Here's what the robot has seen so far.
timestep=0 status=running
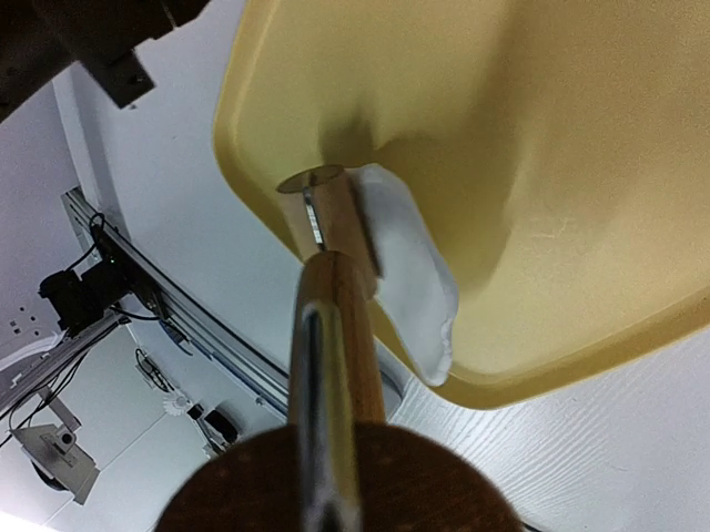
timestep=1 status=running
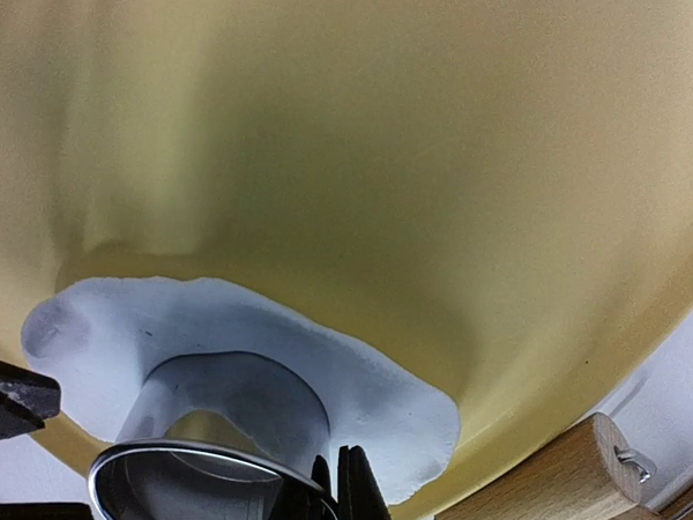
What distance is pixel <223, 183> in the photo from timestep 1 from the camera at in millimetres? 84 mm
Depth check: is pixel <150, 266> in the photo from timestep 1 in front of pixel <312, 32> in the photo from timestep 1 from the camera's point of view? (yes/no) No
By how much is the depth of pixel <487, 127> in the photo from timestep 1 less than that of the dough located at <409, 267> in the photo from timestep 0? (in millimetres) 68 mm
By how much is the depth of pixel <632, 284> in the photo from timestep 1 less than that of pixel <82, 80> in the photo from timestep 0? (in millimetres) 221 mm
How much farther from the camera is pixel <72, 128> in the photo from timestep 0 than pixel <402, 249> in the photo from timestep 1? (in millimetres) 320 mm
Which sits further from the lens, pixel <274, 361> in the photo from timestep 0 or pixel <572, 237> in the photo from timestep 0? Pixel <274, 361> in the photo from timestep 0
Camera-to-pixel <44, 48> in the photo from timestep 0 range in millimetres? 81 mm
